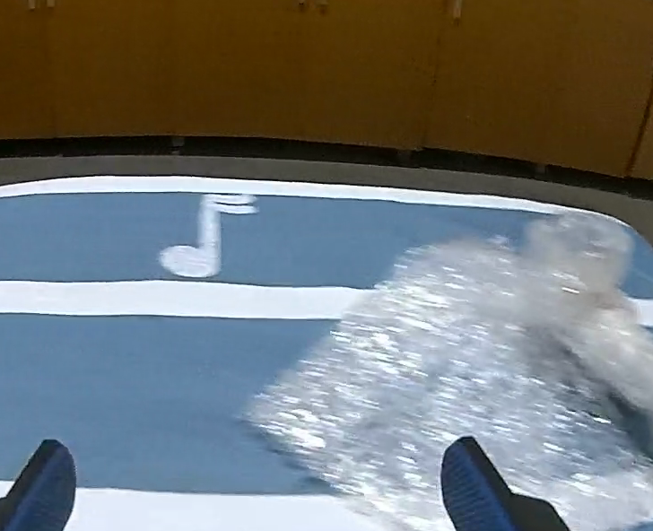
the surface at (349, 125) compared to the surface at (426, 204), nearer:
surface at (426, 204)
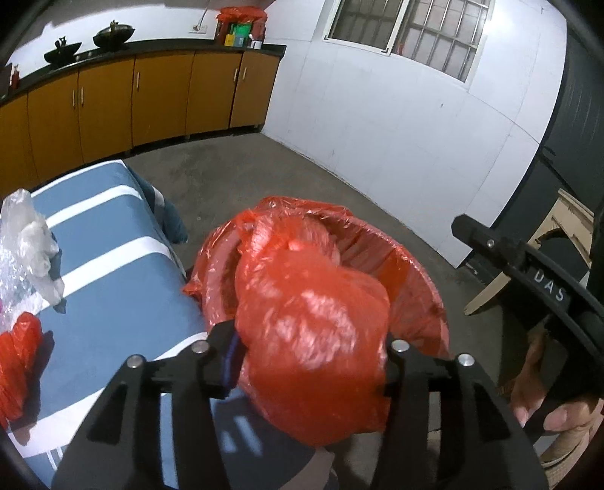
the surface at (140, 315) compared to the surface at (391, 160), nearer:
surface at (140, 315)
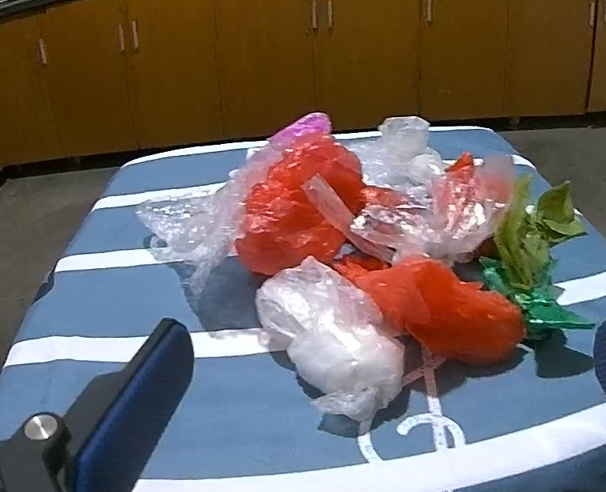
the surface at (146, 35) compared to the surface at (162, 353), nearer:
surface at (162, 353)
